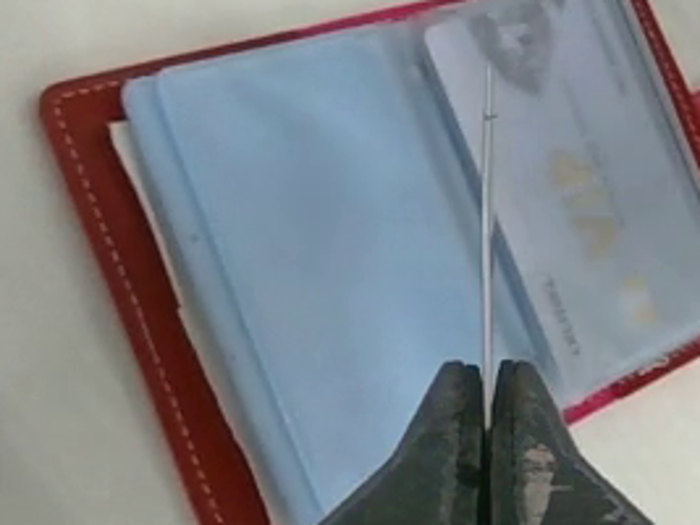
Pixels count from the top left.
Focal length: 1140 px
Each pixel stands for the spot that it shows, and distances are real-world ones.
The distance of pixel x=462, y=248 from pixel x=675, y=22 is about 10.4 centimeters.
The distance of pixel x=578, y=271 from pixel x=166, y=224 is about 9.4 centimeters.
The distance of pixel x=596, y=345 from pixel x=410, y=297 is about 4.9 centimeters.
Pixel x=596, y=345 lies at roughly 25.6 centimeters from the camera.
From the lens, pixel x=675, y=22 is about 29.9 centimeters away.
